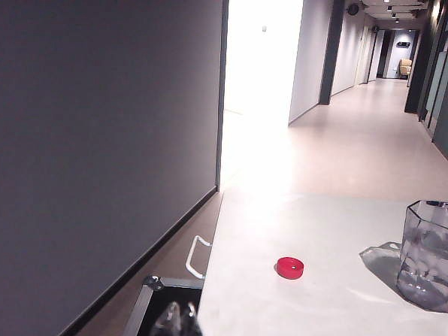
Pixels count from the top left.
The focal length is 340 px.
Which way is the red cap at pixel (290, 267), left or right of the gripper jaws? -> Right
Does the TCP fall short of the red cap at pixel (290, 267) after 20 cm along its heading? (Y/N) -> Y
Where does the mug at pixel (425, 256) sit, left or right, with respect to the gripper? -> Right
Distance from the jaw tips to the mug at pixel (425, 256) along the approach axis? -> Roughly 22.2 cm
